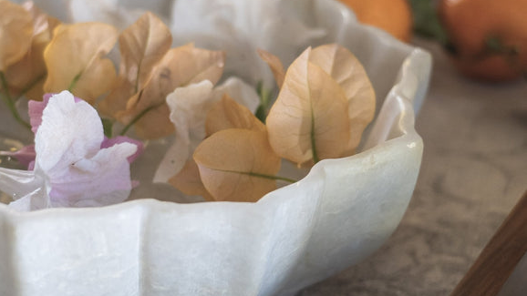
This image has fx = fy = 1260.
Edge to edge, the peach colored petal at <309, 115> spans 3.0 cm.
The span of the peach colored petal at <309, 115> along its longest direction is 4.2 cm.
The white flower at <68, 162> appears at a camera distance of 46.4 cm.
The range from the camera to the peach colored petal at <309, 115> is 47.2 cm.
